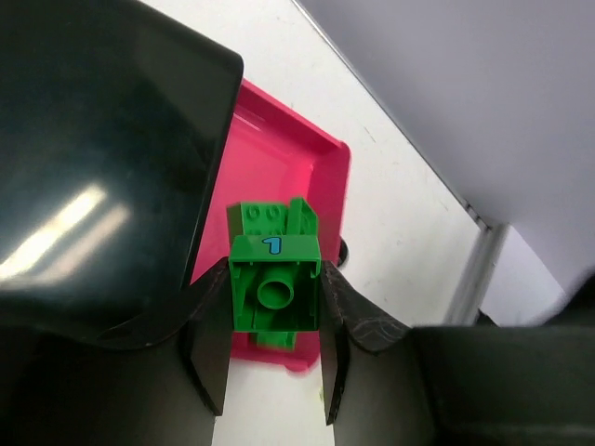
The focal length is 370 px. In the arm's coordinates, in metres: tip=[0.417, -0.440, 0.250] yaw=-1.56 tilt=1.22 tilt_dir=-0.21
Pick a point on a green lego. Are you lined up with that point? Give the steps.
Green lego: at (275, 295)
Going straight down, the gripper lands at: (277, 267)
Offset right in the picture ~ -0.006 m
Offset up in the picture ~ -0.012 m
Picture right, in the arm's axes = (cos(yaw), sin(yaw)) = (cos(-1.56), sin(-1.56)) = (0.011, -1.000)
Picture up, in the arm's axes = (-sin(yaw), cos(yaw)) = (1.000, 0.011)
Move = offset right * picture right + offset up * picture up = -0.006 * (0.011, -1.000) + (-0.012) * (1.000, 0.011) = (-0.012, 0.006) m
Target = tip + move = (0.417, -0.440) + (-0.012, 0.006) = (0.405, -0.434) m
Length of the move = sqrt((-0.012)**2 + 0.006**2) = 0.013 m
Lined up (within 0.02 m)? 0.013 < 0.02, so yes
